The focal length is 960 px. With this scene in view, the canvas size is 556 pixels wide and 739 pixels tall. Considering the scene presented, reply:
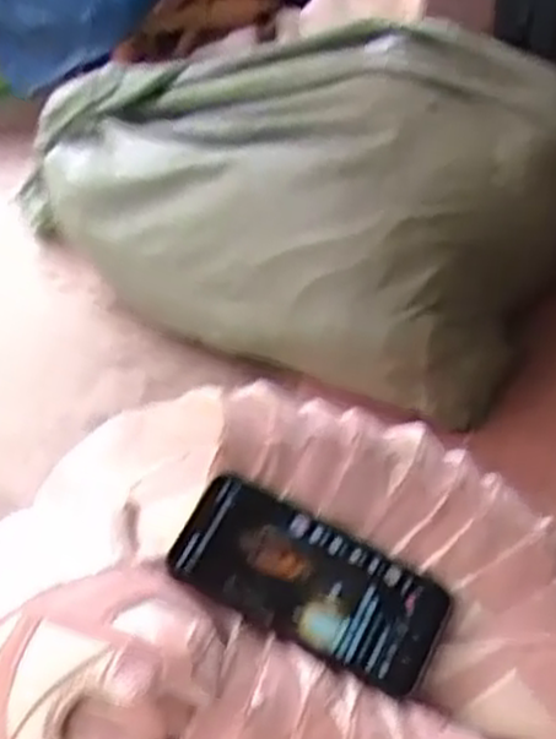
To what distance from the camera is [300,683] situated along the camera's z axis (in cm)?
51.8

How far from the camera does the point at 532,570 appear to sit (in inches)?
23.47

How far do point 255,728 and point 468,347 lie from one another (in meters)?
0.763

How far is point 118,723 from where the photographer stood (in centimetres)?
48.6

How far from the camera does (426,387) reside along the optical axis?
115.8 cm

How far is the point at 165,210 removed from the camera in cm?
122.9

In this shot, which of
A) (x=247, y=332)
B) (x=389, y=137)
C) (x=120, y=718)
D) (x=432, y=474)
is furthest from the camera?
(x=247, y=332)

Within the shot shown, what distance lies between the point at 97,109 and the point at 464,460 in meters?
0.889

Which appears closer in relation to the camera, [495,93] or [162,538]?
[162,538]

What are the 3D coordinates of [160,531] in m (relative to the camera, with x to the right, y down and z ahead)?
(-0.080, 0.111, 0.650)

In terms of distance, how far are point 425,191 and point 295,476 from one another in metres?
0.658

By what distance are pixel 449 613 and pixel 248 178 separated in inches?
28.59

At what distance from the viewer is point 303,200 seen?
1.178m

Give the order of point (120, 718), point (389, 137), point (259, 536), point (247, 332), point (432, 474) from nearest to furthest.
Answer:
point (120, 718), point (259, 536), point (432, 474), point (389, 137), point (247, 332)

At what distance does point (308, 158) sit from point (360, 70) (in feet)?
0.419

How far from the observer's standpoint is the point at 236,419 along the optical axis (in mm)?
634

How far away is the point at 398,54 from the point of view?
3.833ft

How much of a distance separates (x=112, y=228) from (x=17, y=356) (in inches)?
9.28

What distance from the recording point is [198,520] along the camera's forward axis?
1.861ft

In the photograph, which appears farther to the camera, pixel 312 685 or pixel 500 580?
pixel 500 580

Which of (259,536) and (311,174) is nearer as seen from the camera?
(259,536)

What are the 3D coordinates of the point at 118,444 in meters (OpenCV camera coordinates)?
(-0.121, 0.059, 0.736)

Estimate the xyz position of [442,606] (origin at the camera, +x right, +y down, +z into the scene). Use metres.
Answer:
(0.101, 0.146, 0.570)
